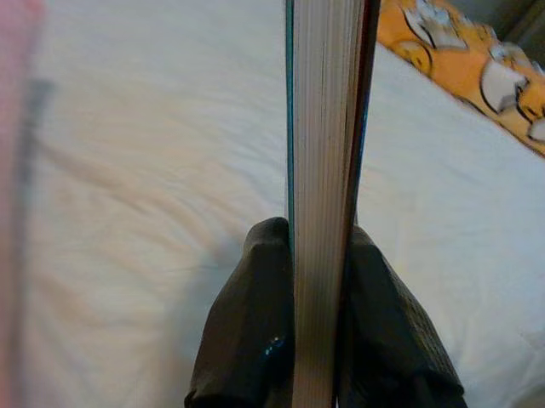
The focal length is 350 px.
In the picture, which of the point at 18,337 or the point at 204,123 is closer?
the point at 18,337

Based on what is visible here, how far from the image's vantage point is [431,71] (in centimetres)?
81.2

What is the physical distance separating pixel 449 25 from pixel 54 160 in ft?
3.613

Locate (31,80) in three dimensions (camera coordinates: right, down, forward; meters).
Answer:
(-0.248, -0.129, 0.351)

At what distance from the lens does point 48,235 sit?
25.3 cm

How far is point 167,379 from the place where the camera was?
223 millimetres

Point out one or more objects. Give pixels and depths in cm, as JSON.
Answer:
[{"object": "book", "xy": [325, 153], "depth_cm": 6.6}]

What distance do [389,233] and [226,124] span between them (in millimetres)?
228

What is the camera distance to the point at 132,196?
0.991 feet

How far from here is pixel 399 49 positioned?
83.2 centimetres

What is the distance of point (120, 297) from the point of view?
24.4cm

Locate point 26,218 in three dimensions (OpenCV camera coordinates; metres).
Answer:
(-0.185, 0.010, 0.256)

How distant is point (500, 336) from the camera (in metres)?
0.353

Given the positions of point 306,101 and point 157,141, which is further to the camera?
point 157,141

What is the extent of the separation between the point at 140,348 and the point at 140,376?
17mm

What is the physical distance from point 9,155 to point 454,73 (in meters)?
0.860

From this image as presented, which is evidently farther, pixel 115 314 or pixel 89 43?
pixel 89 43

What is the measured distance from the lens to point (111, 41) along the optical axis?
1.482 ft
